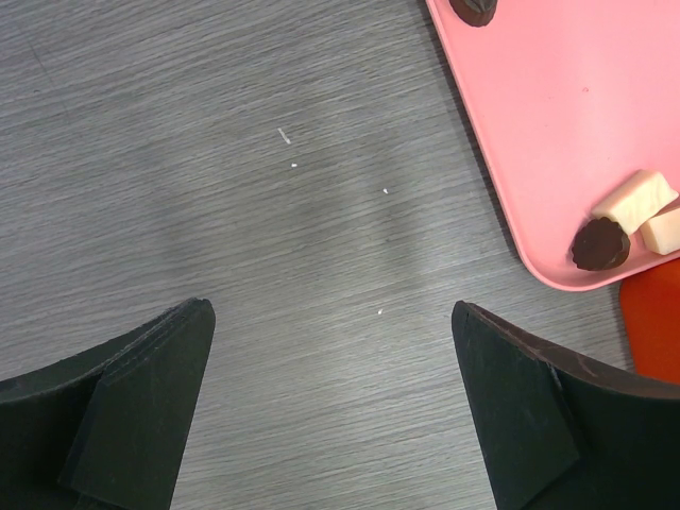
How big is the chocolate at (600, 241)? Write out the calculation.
Actual span ~ 2.9 cm
Edge pixels: (600, 218), (600, 270)
Apparent span = 270 - 218 = 52 px
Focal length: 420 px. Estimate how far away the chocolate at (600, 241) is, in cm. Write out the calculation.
Distance from the camera = focal length * actual span / apparent span = 420 * 2.9 / 52 = 23.4 cm
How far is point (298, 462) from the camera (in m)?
0.273
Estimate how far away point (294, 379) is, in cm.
26.5
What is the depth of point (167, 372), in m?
0.110
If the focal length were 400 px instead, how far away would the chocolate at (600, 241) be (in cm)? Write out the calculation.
Distance from the camera = focal length * actual span / apparent span = 400 * 2.9 / 52 = 22.3 cm
